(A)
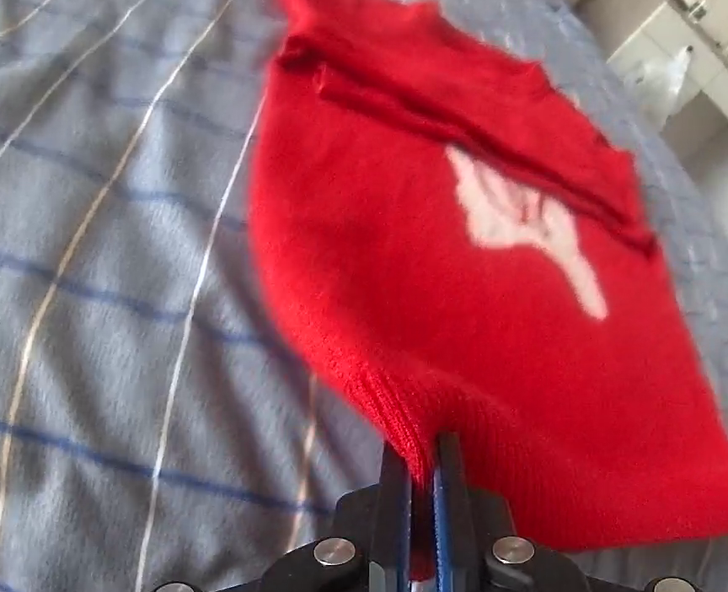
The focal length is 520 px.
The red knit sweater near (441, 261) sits 244 mm from the camera.
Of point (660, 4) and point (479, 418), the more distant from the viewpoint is point (660, 4).
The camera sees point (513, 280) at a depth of 264 mm.
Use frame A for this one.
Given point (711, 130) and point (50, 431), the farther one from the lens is point (711, 130).
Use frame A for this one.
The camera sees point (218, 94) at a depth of 246 mm.
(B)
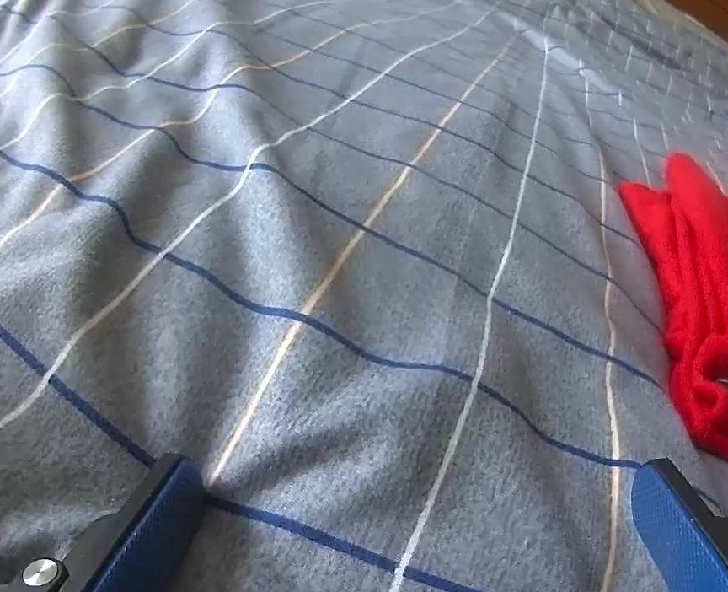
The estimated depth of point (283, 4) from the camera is 351 mm.
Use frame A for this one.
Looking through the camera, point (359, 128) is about 279 mm away.
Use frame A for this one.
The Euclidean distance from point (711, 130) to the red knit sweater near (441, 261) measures 2869 mm.
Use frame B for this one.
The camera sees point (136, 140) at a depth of 180 mm.
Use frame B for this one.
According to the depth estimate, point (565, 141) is 317 mm from the camera.
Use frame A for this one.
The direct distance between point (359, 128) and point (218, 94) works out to 80 mm.
